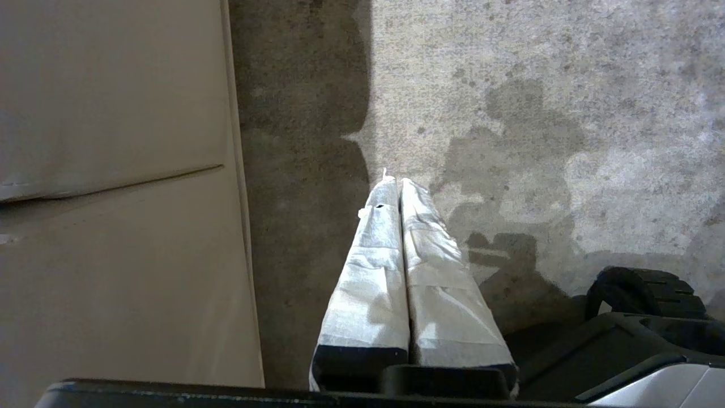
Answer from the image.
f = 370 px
Query: Estimate depth: point (272, 368). Measure in centimetres. Reply in plain English.
Result: About 56.9 centimeters.
Query: Estimate depth: point (699, 308). Measure in centimetres. Reply in plain English.
Result: About 39.5 centimeters.
Query: Estimate depth: point (558, 217). Measure in centimetres. Reply in plain English.
Result: About 49.9 centimeters.
Query: Estimate depth: point (303, 46). Measure in centimetres. Reply in plain English.
Result: About 47.0 centimeters.
Query: Estimate depth: point (630, 39). Measure in centimetres. Reply in plain English.
Result: About 44.8 centimeters.
Query: Estimate depth: point (474, 144). Measure in centimetres. Reply in plain English.
Result: About 48.5 centimeters.
